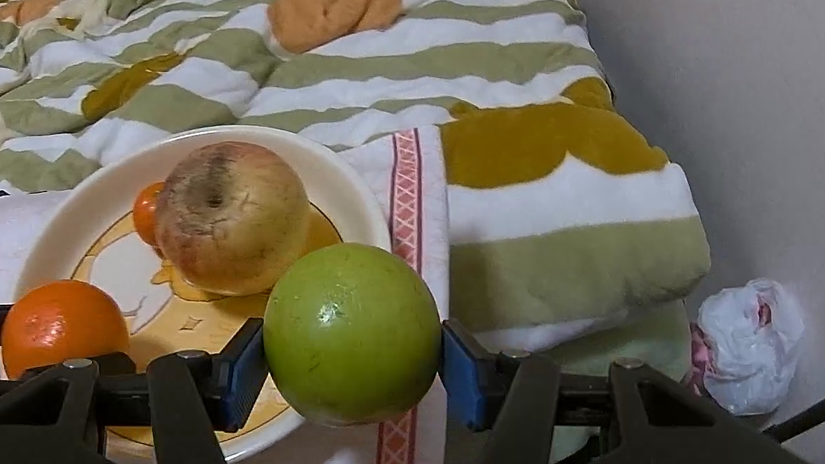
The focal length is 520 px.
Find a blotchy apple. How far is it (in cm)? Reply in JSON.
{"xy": [231, 207], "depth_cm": 21.6}
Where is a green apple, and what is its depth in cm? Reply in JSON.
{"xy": [351, 323], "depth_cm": 11.5}
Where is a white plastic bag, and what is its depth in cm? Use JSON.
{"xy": [752, 326], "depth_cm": 44.8}
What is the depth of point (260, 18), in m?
0.748
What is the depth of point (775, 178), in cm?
46.2
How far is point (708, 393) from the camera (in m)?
0.471
